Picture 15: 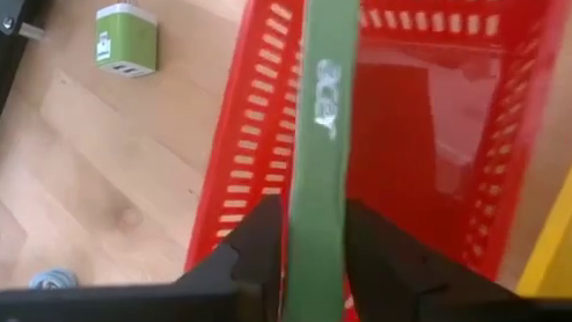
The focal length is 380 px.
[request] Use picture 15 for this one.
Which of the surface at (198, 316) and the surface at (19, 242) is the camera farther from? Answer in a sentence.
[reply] I think the surface at (19, 242).
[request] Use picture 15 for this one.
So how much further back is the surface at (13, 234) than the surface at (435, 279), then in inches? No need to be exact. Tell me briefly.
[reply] Close to 11 in.
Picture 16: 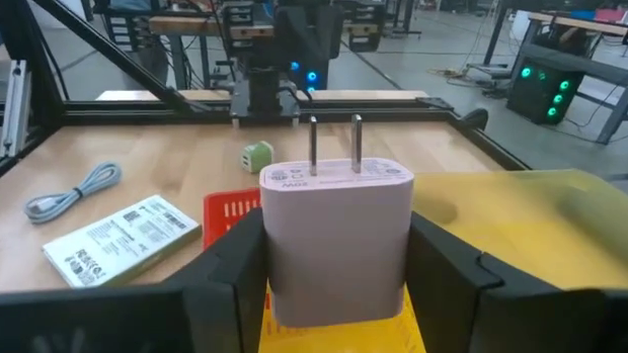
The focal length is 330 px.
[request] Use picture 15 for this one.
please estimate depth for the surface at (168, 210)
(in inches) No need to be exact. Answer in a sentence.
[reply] The depth is 10 in.
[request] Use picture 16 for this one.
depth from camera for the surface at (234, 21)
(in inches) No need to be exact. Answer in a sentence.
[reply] Its depth is about 14 in.
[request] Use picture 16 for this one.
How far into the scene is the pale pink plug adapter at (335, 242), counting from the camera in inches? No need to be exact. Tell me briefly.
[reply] Somewhere near 3 in.
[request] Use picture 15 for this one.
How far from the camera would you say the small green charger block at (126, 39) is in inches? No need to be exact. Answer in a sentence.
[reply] The depth is 9 in.
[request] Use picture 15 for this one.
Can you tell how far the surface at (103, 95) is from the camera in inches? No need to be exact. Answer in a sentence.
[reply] The camera is 12 in from the surface at (103, 95).
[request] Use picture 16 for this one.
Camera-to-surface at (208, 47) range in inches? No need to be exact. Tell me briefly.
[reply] Estimated at 124 in.
